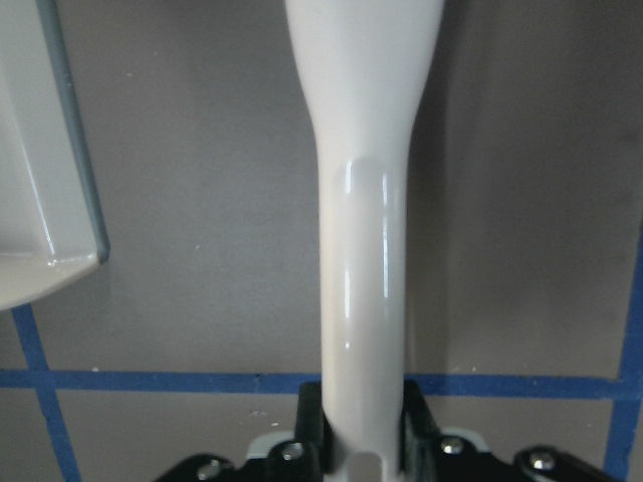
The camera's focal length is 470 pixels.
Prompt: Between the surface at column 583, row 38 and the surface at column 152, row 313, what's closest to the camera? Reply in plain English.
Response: The surface at column 583, row 38 is in front.

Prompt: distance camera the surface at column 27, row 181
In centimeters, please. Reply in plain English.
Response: 17.1 centimetres, roughly.

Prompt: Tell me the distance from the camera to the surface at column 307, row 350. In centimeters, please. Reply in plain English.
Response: I'd say 18.3 centimetres.

